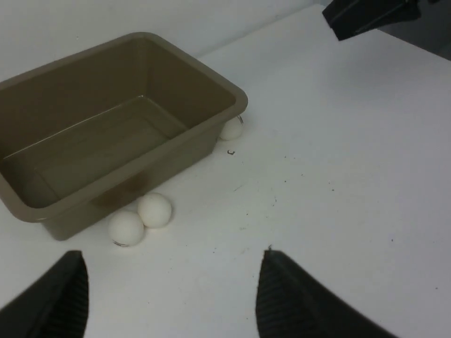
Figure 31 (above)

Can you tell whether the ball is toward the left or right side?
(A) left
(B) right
A
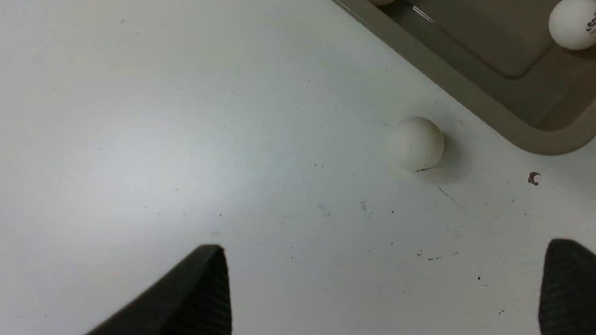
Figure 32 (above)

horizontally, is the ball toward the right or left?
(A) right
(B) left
A
